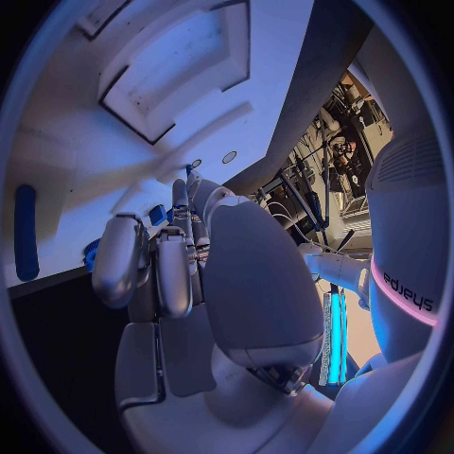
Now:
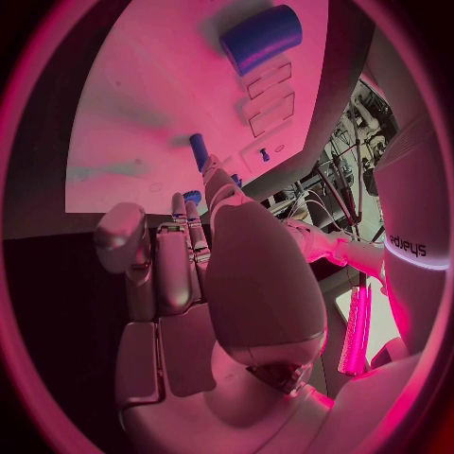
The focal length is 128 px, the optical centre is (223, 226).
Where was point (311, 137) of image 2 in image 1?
[279, 139]
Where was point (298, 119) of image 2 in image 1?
[262, 106]
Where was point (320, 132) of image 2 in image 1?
[290, 132]
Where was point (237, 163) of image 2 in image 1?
[157, 190]
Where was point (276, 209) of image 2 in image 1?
hidden
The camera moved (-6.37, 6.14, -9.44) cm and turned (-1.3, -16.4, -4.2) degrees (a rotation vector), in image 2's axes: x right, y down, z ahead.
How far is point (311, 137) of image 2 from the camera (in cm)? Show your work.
Same point in image 1: (279, 139)
Lens distortion: too large to triangulate
Estimated depth: about 26.3 cm
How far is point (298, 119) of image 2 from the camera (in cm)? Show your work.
Same point in image 1: (262, 106)
Lens distortion: too large to triangulate
Estimated depth: about 18.3 cm
